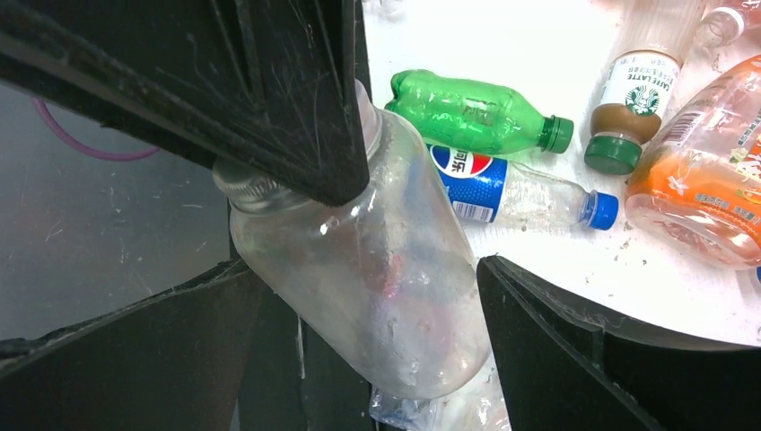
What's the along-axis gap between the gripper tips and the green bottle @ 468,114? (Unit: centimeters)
~19.3 centimeters
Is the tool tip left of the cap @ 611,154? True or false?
true
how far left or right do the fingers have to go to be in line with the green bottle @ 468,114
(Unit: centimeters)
right: 8.0 centimeters
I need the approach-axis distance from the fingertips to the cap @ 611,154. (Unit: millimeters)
~154 millimeters
